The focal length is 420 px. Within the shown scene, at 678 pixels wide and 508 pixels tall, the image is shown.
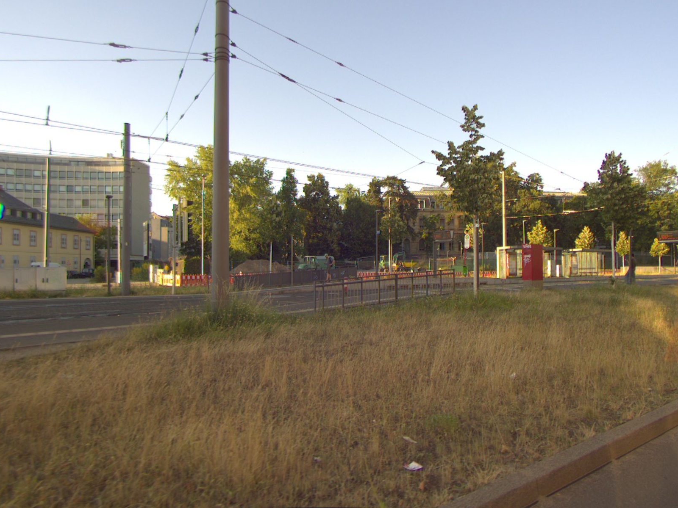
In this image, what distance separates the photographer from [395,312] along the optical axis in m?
10.7

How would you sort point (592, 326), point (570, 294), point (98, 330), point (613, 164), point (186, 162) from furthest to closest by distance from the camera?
point (186, 162)
point (613, 164)
point (570, 294)
point (592, 326)
point (98, 330)

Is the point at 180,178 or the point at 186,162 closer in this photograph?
the point at 180,178

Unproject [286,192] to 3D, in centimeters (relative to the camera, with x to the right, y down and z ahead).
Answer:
(-936, -1037, 7326)

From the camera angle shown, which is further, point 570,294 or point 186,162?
point 186,162

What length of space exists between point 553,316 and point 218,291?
8313 mm

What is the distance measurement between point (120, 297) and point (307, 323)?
11327 millimetres

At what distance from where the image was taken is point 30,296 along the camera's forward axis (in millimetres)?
16923

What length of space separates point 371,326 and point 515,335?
2.99 m

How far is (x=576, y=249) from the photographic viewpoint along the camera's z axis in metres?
45.4

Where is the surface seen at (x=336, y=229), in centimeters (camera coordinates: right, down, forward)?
(-56, -425, 7494)

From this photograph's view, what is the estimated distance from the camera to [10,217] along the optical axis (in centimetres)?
6534

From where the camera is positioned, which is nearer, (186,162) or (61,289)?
(61,289)

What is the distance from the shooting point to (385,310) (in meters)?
10.8

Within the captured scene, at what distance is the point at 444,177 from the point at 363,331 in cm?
752

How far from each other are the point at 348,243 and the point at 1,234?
56385 mm

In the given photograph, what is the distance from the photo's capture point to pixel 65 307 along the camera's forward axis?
42.0ft

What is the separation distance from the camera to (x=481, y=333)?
770 centimetres

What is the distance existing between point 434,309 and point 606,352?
4.94 meters

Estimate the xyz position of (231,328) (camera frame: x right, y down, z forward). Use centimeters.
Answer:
(-219, 145, 839)

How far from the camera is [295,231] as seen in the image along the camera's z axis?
235ft

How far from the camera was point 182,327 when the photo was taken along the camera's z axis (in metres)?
8.03

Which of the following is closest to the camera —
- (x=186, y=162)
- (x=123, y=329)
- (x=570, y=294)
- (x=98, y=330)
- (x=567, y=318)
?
(x=123, y=329)
